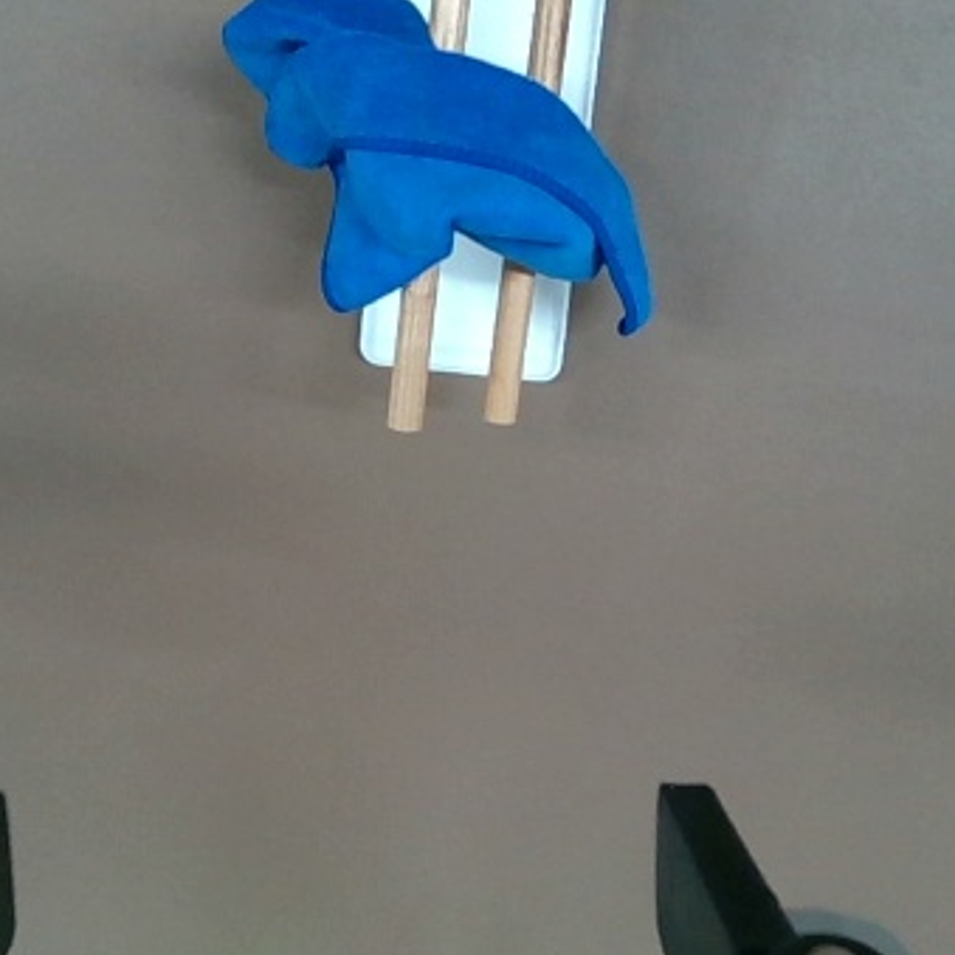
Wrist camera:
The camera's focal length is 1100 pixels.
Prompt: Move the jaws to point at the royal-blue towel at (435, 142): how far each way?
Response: 1.9 centimeters right, then 13.3 centimeters up

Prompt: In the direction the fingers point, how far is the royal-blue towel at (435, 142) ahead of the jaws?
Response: 24.4 centimeters

